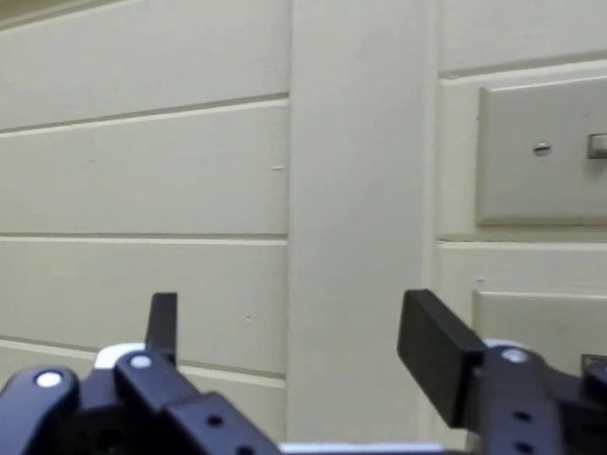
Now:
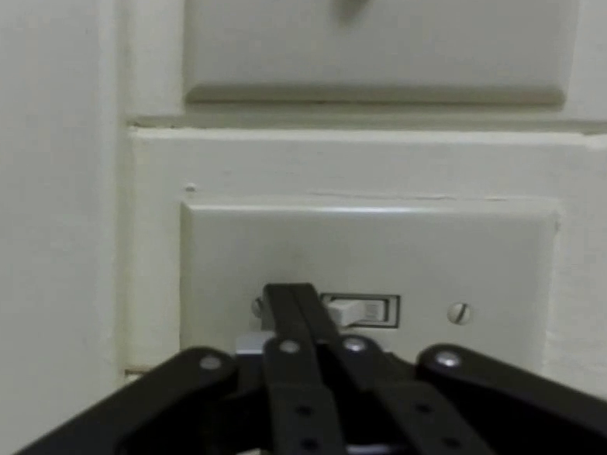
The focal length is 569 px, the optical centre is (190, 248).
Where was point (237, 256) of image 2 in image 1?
[516, 325]
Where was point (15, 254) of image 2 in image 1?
[365, 317]
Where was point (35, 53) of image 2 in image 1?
[382, 202]
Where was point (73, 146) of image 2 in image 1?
[404, 254]
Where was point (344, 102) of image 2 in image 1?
[597, 225]
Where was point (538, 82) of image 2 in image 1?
out of view
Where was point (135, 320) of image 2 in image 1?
hidden
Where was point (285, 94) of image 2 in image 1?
[551, 221]
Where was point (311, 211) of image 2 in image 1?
[573, 297]
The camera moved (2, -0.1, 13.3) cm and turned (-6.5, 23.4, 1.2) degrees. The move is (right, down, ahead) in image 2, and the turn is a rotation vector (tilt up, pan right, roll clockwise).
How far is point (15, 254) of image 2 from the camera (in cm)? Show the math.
Same point in image 1: (365, 317)
Lens distortion: small
Without the rotation = (365, 317) rotated by (6.5, -23.4, -1.2) degrees = (127, 249)
Disparity in x = 127 - 15 = 112 px
Pixels from centre = 127 - 190 = -63 px
Depth = (focal length · move right - pixels from centre · move ahead) / disparity = (569 · 2 - (-63) · 13.3) / 112 = (1138 - (-837.9)) / 112 = 1975.9 / 112 = 17.6 cm
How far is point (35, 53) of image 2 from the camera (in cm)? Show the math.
Same point in image 1: (382, 202)
Lens distortion: small
Without the rotation = (382, 202) rotated by (6.5, -23.4, -1.2) degrees = (142, 138)
Disparity in x = 142 - 35 = 107 px
Pixels from centre = 142 - 190 = -48 px
Depth = (focal length · move right - pixels from centre · move ahead) / disparity = (569 · 2 - (-48) · 13.3) / 107 = (1138 - (-638.4)) / 107 = 1776.4 / 107 = 16.6 cm
